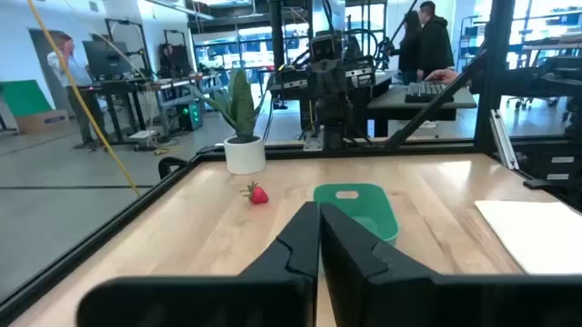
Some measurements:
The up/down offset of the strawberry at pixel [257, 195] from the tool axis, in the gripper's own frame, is 0.179 m down.
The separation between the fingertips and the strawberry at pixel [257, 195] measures 0.439 m.
